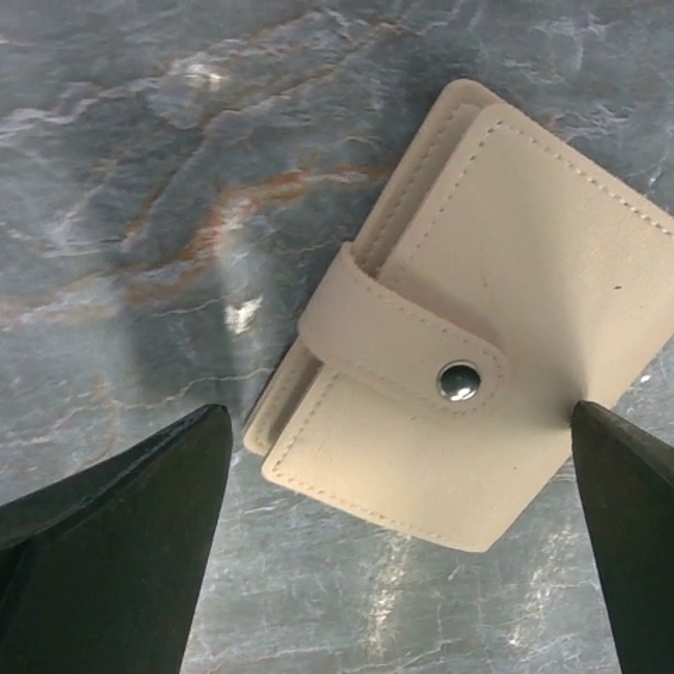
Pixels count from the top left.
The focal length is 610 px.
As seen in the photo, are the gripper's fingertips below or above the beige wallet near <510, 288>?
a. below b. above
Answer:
a.
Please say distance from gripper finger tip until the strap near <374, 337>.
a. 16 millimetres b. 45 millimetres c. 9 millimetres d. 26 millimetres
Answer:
d.
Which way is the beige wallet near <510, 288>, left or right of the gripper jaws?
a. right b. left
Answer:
a.
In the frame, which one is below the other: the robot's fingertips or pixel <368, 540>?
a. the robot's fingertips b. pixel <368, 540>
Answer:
b.
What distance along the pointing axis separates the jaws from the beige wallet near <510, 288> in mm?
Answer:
14 millimetres
